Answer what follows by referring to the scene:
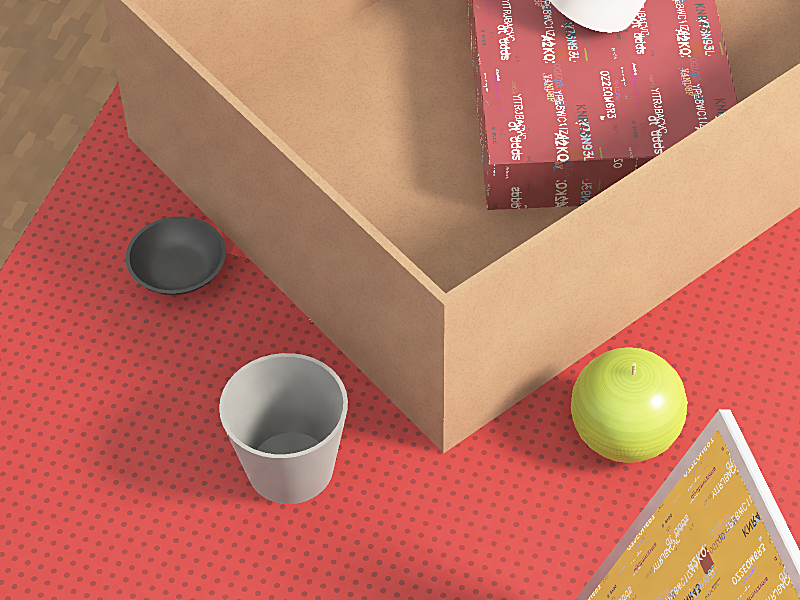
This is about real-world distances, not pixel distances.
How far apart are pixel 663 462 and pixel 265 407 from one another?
283mm

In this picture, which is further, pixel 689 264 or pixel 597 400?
pixel 689 264

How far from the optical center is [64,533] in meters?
1.292

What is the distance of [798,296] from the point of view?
141.1cm

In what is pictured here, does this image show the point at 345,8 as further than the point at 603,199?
Yes

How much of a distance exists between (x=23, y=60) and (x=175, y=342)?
153.6 centimetres

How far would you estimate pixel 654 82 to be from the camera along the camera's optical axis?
4.837 feet

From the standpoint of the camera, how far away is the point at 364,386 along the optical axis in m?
1.365

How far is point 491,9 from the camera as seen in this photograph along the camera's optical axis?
1.529m

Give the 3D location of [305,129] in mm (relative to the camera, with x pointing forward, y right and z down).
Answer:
(1523, -77, -139)

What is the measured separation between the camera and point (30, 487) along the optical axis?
131.5cm

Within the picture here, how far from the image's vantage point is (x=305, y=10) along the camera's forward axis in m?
1.559

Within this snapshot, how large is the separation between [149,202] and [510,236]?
0.940ft

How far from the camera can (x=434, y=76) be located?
155.8 centimetres

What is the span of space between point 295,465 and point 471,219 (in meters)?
0.301

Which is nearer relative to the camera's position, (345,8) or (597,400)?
(597,400)

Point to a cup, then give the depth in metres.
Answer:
[285, 422], 1.329 metres

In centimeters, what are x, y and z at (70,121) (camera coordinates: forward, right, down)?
(274.2, -48.3, -26.1)
